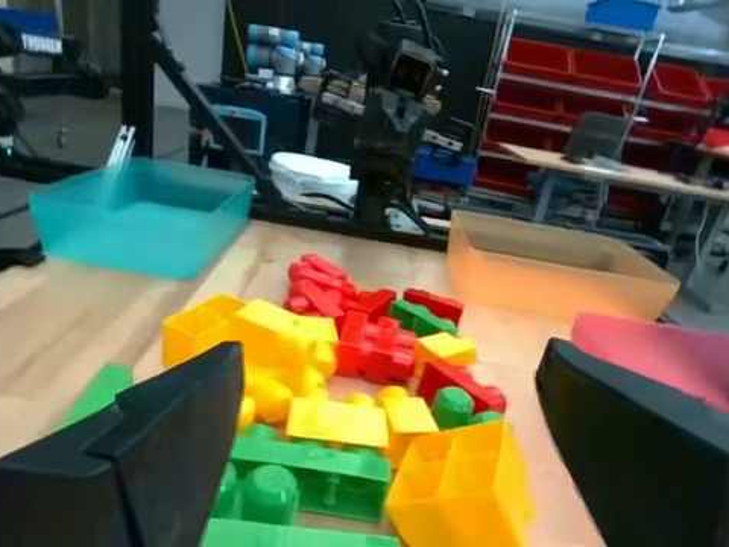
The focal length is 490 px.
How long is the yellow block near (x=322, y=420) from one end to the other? 6 centimetres
